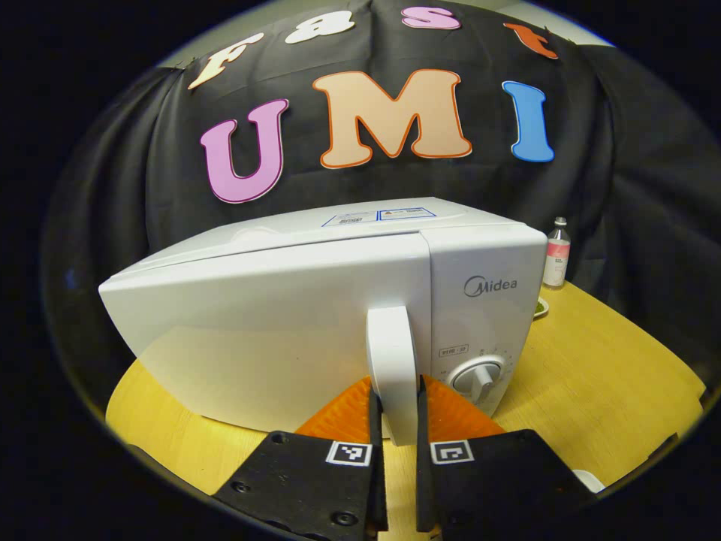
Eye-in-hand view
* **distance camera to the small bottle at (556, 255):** 38.1 cm
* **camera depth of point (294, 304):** 12.3 cm
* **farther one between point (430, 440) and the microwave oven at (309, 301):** the microwave oven at (309, 301)
